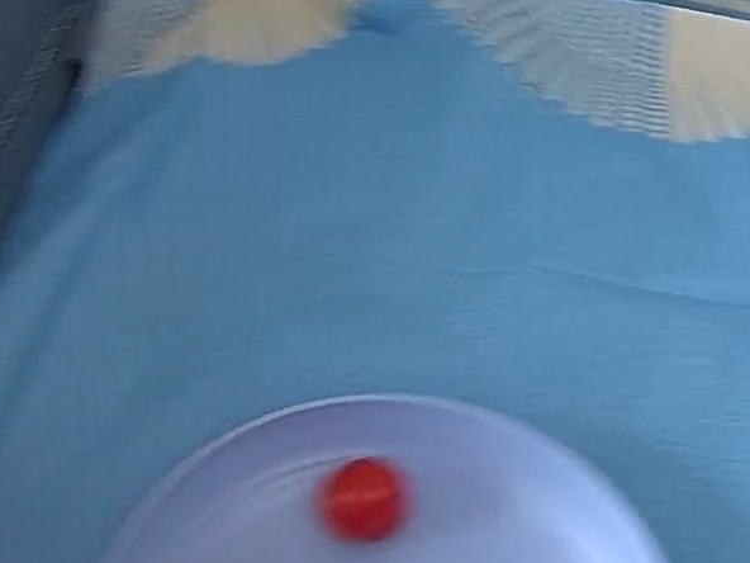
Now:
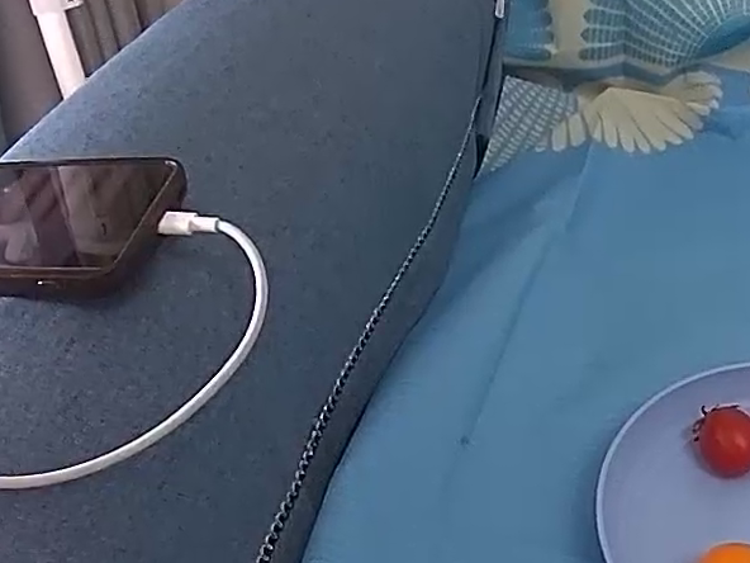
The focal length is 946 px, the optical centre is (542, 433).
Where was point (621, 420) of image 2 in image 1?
[156, 484]
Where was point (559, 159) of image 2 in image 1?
[150, 87]
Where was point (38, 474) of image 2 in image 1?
out of view
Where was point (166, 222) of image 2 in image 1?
out of view
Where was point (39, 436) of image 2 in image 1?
out of view
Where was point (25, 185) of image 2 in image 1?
out of view
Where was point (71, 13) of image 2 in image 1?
out of view
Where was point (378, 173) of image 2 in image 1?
out of view
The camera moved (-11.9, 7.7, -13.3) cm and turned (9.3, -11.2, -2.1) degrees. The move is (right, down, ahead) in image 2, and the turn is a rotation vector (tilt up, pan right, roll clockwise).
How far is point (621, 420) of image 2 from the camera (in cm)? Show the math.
In image 1: (156, 484)
Lens distortion: too large to triangulate
Depth by eye: about 48.0 cm
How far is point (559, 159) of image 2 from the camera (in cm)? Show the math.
In image 1: (150, 87)
Lens distortion: too large to triangulate
Depth by eye: about 64.3 cm
